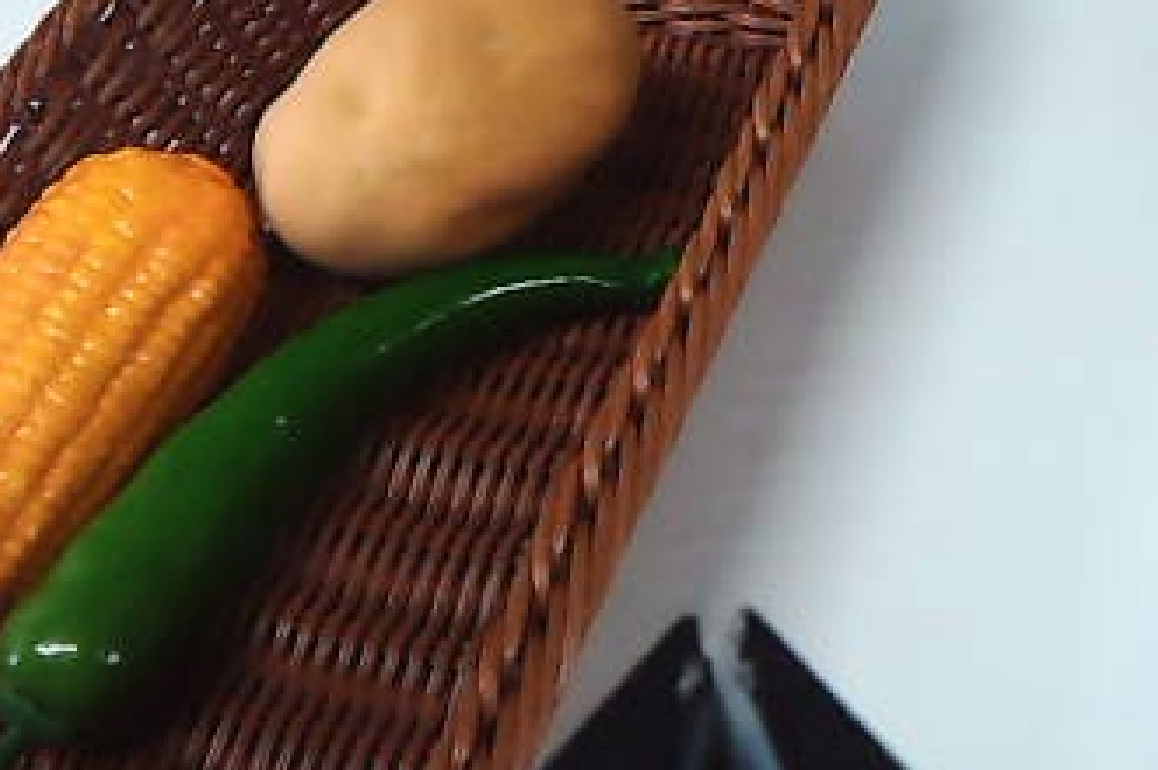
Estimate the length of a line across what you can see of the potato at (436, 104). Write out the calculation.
Actual size ≈ 5.8 cm
Edges: (349, 17), (545, 213)
Size in pixels = √((545 − 349)² + (213 − 17)²) = 277 px
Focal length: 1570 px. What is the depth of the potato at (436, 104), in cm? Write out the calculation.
Depth = focal length × actual size / size in pixels = 1570 × 5.8 / 277 = 32.9 cm
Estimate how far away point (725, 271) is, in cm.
29.6
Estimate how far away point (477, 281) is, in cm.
34.4
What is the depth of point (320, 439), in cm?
32.4
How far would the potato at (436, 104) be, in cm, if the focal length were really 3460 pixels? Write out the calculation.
Depth = focal length × actual size / size in pixels = 3460 × 5.8 / 277 = 72.4 cm
